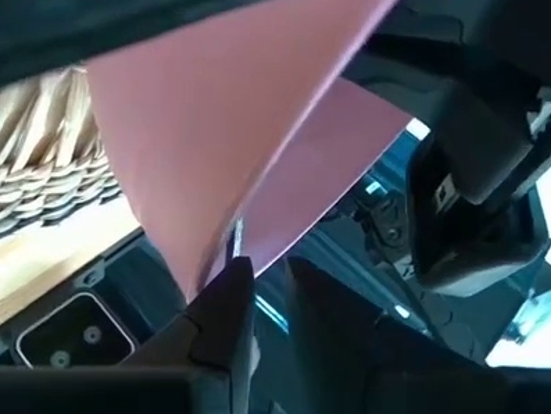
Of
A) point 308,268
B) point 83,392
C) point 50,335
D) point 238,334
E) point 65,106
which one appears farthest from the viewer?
point 50,335

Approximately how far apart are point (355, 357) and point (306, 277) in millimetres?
30

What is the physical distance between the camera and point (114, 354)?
0.21m

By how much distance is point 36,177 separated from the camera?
175 mm

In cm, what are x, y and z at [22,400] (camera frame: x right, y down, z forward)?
(-2.0, 1.5, 3.4)

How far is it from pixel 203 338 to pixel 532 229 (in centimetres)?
12.4

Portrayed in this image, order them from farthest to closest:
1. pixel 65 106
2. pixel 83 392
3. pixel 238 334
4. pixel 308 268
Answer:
pixel 65 106
pixel 308 268
pixel 238 334
pixel 83 392

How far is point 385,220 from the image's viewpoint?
24.37 inches

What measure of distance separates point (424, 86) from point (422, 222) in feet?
0.19

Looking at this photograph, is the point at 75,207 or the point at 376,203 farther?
the point at 376,203

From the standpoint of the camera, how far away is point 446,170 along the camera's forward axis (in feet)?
0.55

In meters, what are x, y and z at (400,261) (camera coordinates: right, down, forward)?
(0.163, 0.072, 0.614)

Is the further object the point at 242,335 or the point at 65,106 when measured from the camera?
the point at 65,106

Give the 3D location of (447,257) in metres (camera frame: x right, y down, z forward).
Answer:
(0.059, 0.018, 0.162)

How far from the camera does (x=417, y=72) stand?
12.7 cm

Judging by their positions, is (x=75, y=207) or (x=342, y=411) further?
(x=75, y=207)

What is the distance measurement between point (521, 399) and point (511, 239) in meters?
0.12

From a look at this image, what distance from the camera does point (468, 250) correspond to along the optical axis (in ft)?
0.52

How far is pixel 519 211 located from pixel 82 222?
191 millimetres

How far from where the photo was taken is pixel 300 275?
9.5cm

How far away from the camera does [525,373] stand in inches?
1.52

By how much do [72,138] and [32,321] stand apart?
9.3 cm

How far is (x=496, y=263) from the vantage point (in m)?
0.15
